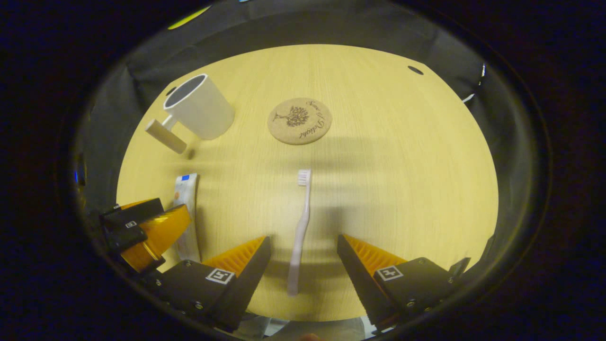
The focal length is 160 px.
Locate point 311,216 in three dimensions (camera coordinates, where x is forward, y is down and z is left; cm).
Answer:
(16.8, 3.9, -1.4)

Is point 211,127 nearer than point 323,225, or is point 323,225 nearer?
point 323,225

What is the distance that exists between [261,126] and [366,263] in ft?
0.743

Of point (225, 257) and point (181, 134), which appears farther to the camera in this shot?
point (181, 134)

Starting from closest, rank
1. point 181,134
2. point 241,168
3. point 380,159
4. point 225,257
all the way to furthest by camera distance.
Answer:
point 225,257
point 380,159
point 241,168
point 181,134

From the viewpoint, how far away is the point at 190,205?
176 mm

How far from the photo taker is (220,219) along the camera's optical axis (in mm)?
181

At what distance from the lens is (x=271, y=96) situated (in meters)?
0.228

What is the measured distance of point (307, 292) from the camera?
0.145m

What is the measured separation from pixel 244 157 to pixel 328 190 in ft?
0.394

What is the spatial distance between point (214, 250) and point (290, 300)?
124mm

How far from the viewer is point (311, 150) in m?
0.189

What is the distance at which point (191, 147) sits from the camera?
0.227 m

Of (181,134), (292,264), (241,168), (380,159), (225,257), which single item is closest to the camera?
(225,257)

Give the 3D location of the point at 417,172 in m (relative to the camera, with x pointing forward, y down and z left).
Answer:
(0.160, -0.019, -0.154)

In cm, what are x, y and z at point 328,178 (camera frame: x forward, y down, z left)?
(17.7, -0.9, -3.4)

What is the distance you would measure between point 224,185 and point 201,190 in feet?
0.143

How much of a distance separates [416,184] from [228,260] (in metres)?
0.221

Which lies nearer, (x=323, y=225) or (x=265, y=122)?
(x=323, y=225)

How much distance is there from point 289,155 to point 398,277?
7.08 inches

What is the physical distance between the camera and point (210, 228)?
0.179m

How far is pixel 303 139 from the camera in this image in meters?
0.193

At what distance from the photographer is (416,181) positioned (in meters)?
0.157
